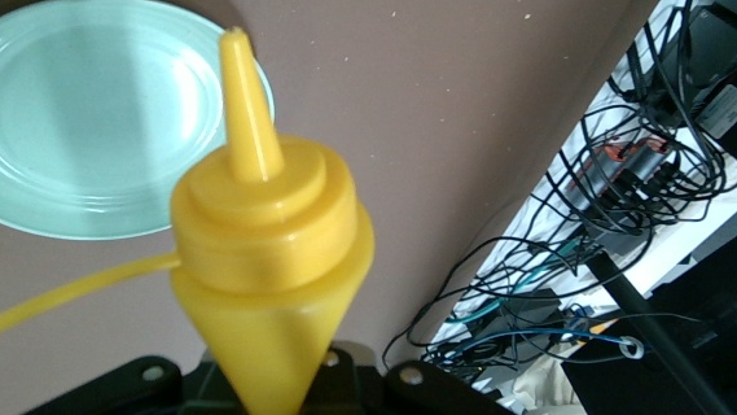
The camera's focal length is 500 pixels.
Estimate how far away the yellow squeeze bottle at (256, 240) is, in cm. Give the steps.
True span ≈ 4.6 cm
Opposite edges: (171, 214), (366, 274)
Apparent span = √((366 - 171)² + (274 - 214)²) = 204 px
Depth = focal length × true span / apparent span = 500 × 4.6 / 204 = 11.3 cm
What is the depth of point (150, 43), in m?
0.296
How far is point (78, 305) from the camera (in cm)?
46.0
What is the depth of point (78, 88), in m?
0.302
